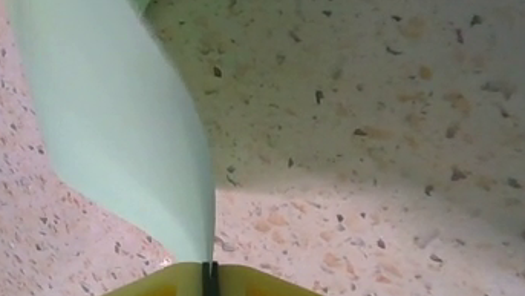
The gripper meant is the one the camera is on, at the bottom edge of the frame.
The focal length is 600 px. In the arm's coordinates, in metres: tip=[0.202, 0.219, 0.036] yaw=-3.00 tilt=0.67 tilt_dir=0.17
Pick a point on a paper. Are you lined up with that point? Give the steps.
Paper: at (112, 65)
Where the gripper would land if lowered vertically: (309, 195)
Offset right in the picture ≈ -0.035 m
Offset up in the picture ≈ 0.023 m
Picture right, in the arm's axes = (cos(yaw), sin(yaw)) = (cos(-3.00), sin(-3.00)) = (-0.990, -0.141)
Picture up, in the arm's axes = (-sin(yaw), cos(yaw)) = (0.141, -0.990)
Move = offset right × picture right + offset up × picture up = -0.035 × (-0.990, -0.141) + 0.023 × (0.141, -0.990) = (0.038, -0.018) m
Goal = tip + move = (0.202, 0.219) + (0.038, -0.018) = (0.240, 0.201) m
Length of the move = √(0.038² + (-0.018)²) = 0.042 m
Lined up (within 0.02 m)? 0.042 ≥ 0.02, so no
